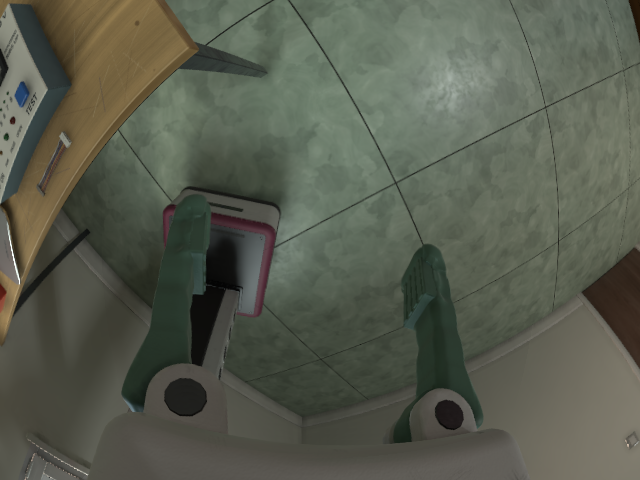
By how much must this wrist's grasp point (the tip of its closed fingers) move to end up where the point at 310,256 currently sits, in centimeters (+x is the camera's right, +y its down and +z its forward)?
(-3.7, 6.8, 104.7)

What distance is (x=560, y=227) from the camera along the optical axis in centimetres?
114.8

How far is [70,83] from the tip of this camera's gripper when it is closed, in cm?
29.2

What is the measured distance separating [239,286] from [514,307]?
164.2 centimetres

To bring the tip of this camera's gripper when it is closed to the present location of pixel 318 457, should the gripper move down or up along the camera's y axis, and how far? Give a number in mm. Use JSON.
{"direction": "down", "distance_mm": 33}

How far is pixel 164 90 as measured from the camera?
792 millimetres

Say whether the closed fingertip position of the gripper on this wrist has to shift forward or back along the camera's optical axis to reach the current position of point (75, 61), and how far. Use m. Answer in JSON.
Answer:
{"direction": "forward", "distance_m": 0.021}

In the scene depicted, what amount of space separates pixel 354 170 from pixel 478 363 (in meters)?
1.67

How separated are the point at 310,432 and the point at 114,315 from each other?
1.75m

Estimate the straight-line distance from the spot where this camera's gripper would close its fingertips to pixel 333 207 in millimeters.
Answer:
941

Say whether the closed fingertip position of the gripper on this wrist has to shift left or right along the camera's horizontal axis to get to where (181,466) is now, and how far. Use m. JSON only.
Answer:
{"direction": "left", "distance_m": 0.017}

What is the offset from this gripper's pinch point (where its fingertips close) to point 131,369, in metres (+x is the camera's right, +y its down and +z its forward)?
(-0.041, 0.028, -0.087)

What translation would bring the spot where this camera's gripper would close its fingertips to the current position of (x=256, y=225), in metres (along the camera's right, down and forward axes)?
(-0.190, -0.046, 0.696)

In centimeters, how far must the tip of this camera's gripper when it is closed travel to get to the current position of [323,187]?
90.8

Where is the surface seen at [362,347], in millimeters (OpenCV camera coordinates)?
(249, 630, 1535)

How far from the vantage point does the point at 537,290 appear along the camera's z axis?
1392 mm

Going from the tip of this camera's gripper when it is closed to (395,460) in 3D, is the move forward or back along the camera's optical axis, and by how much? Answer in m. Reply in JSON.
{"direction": "back", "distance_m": 0.100}

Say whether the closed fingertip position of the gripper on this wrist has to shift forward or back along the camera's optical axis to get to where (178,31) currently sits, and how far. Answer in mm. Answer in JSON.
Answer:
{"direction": "forward", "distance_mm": 29}

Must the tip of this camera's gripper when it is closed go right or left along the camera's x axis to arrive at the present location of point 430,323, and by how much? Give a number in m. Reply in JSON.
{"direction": "right", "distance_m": 0.046}

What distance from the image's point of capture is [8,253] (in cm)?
24.8
